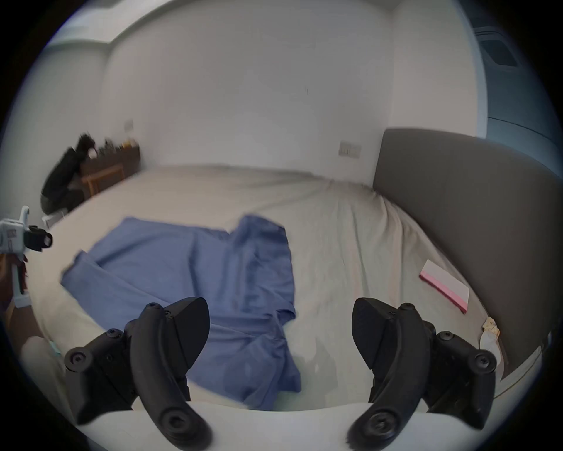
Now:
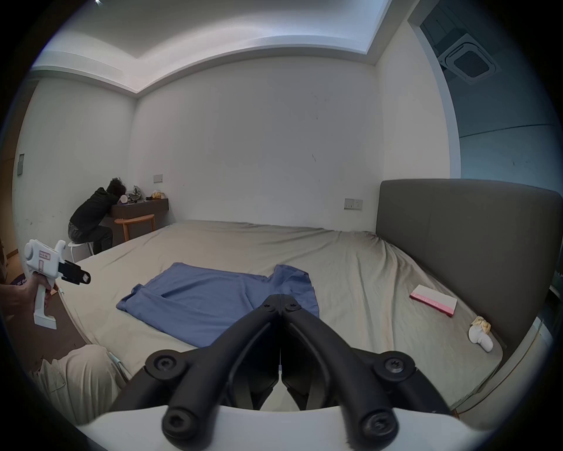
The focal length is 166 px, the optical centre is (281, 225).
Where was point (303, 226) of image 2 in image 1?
[289, 170]
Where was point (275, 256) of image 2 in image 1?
[246, 203]
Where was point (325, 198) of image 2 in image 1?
[317, 140]
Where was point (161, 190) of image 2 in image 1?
[132, 136]
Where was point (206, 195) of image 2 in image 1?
[178, 136]
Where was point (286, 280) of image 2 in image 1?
[252, 238]
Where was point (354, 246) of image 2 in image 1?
[348, 198]
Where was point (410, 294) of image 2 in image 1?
[419, 273]
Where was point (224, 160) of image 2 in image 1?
[198, 95]
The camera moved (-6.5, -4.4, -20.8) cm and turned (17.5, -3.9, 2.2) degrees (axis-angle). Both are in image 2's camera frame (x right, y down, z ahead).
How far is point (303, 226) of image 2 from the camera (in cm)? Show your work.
Match in image 1: (289, 170)
Lens distortion: small
Corrected for the turn = (289, 170) rotated by (-17.5, 3.9, -2.2) degrees = (299, 222)
Disparity in x = 299 - 303 = -4 px, too small to triangulate
Depth ≈ 153.6 cm
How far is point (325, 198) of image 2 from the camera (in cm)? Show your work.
Match in image 1: (317, 140)
Lens distortion: too large to triangulate
Depth ≈ 146.0 cm
